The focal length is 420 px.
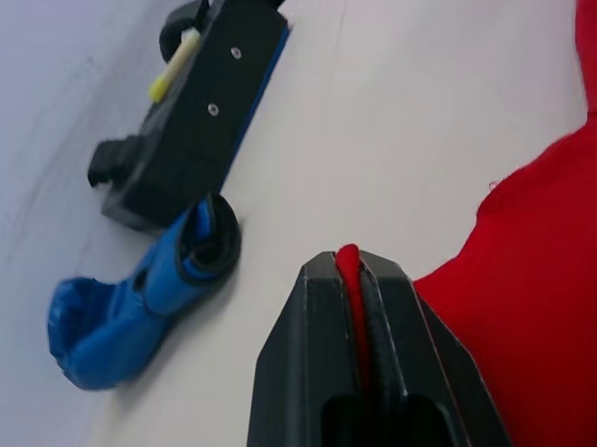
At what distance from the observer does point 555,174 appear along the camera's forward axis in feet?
0.419

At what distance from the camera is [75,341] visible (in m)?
0.385

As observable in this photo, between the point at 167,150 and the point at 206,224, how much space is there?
14.2cm

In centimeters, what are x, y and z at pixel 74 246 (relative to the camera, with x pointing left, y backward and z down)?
(27.4, -51.0, 2.9)

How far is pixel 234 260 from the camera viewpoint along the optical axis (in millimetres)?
335

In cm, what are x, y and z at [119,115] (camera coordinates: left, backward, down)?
(24.4, -57.2, -14.7)

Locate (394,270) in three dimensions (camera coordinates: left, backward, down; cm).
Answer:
(-1.8, -7.8, 0.9)

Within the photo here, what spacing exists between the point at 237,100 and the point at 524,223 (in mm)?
411

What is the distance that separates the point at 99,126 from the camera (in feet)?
1.822

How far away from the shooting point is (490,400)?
0.193 feet

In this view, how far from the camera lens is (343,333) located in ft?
0.204

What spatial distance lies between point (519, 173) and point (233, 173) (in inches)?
14.44

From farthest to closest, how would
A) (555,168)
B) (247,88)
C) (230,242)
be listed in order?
(247,88) → (230,242) → (555,168)

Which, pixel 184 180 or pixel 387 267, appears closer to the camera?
pixel 387 267

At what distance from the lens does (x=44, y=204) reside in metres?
0.503

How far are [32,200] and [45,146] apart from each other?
7.0cm

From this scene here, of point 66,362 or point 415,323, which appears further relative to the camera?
point 66,362

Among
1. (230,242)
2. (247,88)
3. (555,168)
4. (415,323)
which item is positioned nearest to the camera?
(415,323)

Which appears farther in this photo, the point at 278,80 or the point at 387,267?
the point at 278,80

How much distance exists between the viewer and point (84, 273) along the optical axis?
1.669 feet

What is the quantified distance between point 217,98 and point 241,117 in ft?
0.112

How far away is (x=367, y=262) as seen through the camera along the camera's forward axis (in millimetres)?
82

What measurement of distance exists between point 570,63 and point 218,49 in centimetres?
39.8
